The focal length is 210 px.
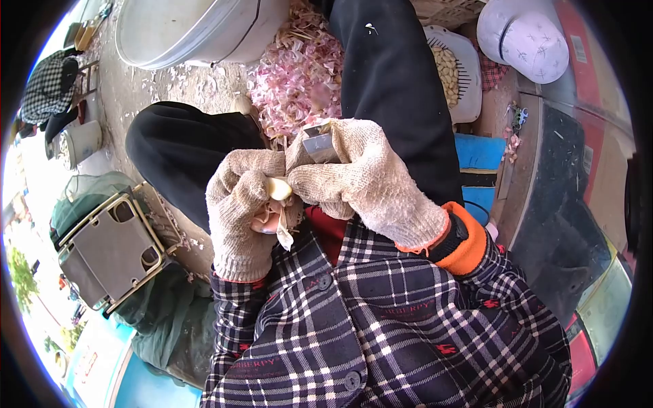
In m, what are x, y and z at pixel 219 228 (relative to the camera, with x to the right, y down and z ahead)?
(-0.087, 0.018, 0.162)

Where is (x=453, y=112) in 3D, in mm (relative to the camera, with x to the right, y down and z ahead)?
(393, -283, 489)

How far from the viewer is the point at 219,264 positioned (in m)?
0.187

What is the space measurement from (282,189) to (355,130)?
66 millimetres

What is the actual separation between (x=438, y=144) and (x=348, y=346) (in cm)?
23.2

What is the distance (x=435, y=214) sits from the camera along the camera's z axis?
0.153 meters

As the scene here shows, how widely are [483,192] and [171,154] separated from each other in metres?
0.668

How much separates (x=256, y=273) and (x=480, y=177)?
52.9cm

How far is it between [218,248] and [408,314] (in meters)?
0.175

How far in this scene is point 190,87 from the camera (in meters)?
0.547

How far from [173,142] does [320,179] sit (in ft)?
0.737

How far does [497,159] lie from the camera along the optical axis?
375 mm

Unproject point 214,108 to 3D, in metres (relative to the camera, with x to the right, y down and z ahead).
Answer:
(-0.355, -0.326, 0.574)

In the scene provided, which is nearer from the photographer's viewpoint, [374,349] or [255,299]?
[374,349]

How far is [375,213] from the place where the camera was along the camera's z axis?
137 mm

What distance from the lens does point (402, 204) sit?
13.6 cm

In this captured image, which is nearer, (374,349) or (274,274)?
(374,349)

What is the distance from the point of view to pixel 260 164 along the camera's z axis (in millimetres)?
144

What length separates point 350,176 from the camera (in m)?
0.126

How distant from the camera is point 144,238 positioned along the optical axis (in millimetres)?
863
